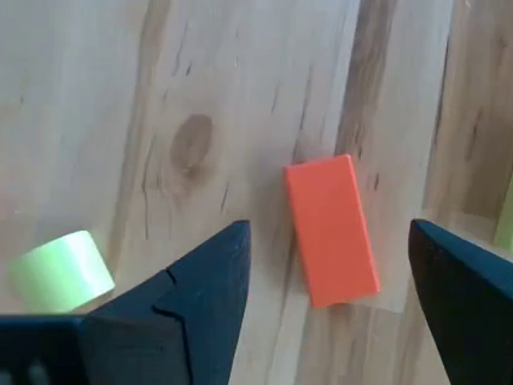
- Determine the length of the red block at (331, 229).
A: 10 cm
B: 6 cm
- B
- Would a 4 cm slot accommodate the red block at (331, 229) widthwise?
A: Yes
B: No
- A
